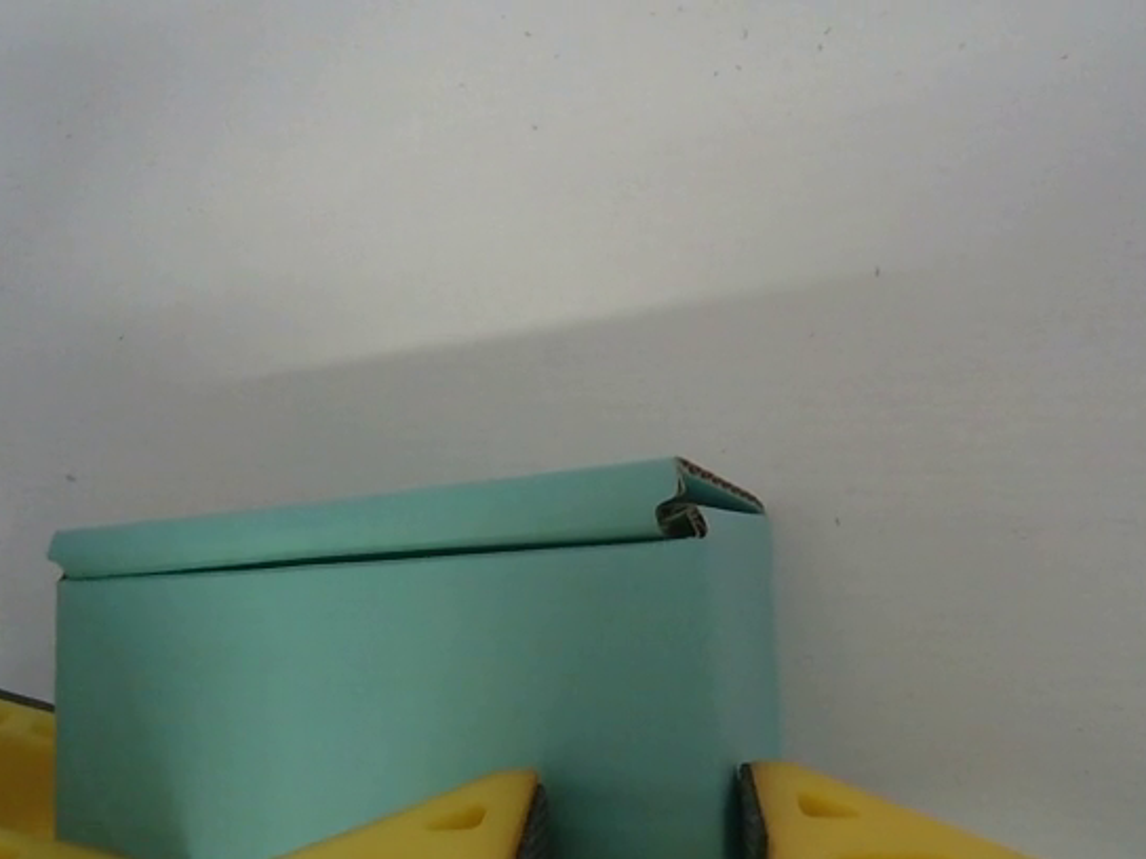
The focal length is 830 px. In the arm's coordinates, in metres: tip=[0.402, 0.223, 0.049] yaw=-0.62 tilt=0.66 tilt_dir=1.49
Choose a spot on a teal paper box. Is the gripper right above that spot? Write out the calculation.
Teal paper box: pixel (281, 674)
Spot straight below the gripper: (643, 816)
Gap right in the image ≈ -0.045 m
Gap up in the image ≈ 0.015 m
Image right, in the arm's axes = (cos(yaw), sin(yaw)) = (cos(-0.62), sin(-0.62)) = (0.814, -0.581)
Image up, in the arm's axes = (-sin(yaw), cos(yaw)) = (0.581, 0.814)
Move = gap right · image right + gap up · image up = -0.045 · (0.814, -0.581) + 0.015 · (0.581, 0.814) = (-0.028, 0.038) m
Goal = tip + move = (0.402, 0.223) + (-0.028, 0.038) = (0.374, 0.261) m
Length of the move = √((-0.028)² + 0.038²) = 0.047 m
Lined up (within 0.02 m)? 0.047 ≥ 0.02, so no
